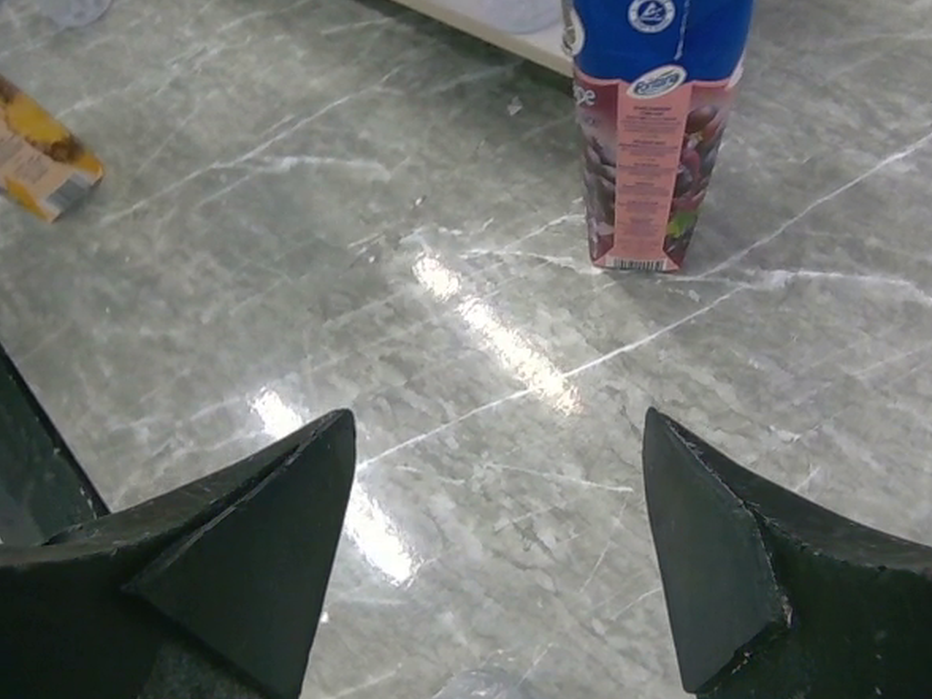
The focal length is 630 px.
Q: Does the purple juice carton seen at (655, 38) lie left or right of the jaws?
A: right
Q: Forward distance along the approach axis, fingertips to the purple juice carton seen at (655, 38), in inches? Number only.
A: 6.3
